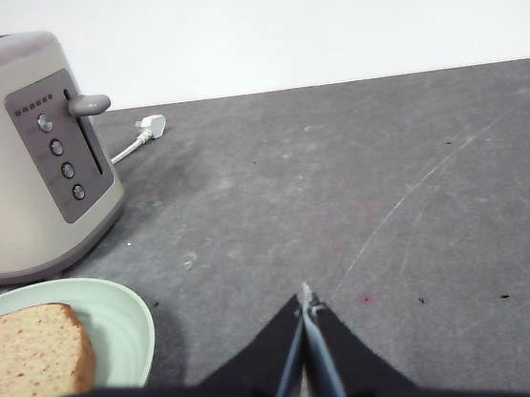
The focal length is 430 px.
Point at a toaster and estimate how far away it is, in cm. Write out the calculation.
Pixel: (59, 192)
Edge pixels: (58, 43), (58, 272)
Size in the image = 272 - 43 = 229 px
Actual size ≈ 19.4 cm
Depth = focal length · actual size / size in the image = 430 · 19.4 / 229 = 36.4 cm
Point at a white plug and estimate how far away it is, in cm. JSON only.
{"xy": [152, 125], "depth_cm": 64.6}
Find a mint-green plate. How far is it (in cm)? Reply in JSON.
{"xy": [114, 314], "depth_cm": 31.3}
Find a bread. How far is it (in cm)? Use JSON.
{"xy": [44, 356], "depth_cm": 27.0}
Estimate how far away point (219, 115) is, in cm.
70.0
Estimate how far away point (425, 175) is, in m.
0.433
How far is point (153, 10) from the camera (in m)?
0.725
